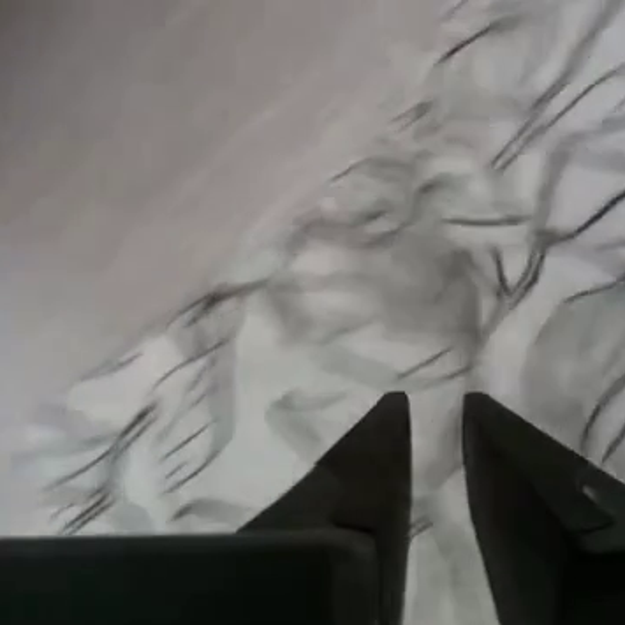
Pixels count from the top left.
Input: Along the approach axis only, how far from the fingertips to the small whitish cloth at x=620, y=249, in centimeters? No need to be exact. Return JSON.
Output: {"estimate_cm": 7}
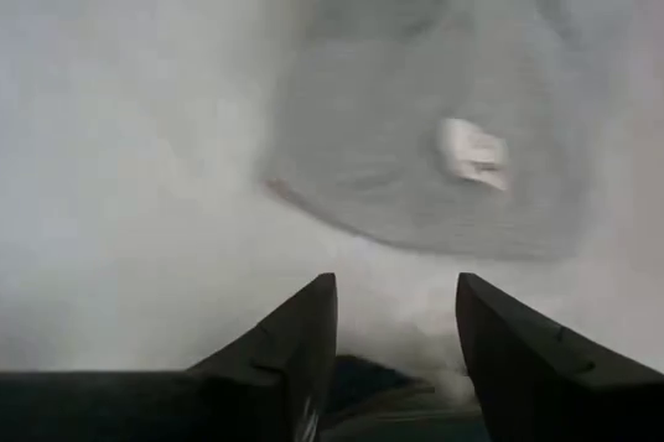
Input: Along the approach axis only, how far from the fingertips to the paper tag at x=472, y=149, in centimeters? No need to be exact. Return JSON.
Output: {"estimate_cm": 16}
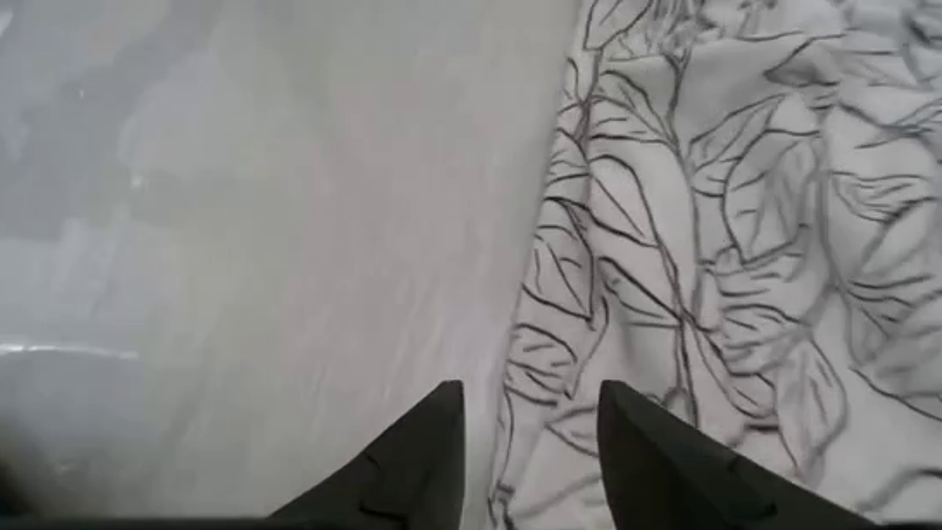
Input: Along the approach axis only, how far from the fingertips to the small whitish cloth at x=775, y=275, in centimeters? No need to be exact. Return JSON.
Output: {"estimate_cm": 10}
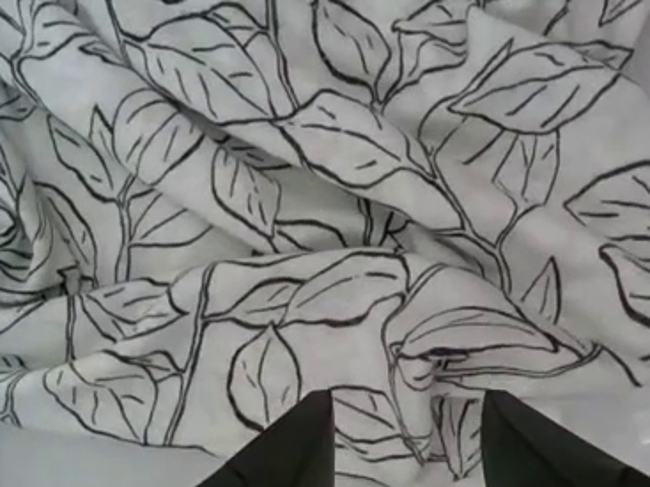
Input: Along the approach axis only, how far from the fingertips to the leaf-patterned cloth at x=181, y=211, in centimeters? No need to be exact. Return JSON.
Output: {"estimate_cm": 13}
